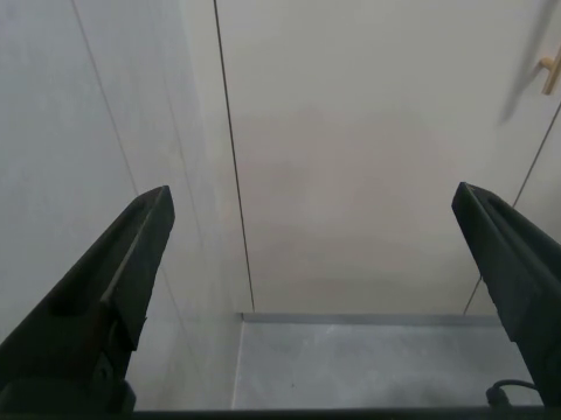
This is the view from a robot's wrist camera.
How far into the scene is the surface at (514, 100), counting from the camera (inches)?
Around 15.9 inches.
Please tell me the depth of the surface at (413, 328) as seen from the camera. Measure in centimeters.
Around 77.9 centimeters.
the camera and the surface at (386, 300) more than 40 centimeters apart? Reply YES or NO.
YES.
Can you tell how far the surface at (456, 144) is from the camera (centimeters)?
Around 44.0 centimeters.
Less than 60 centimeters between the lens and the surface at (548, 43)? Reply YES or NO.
YES.
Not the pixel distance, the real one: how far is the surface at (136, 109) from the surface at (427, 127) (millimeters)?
Around 309 millimeters.
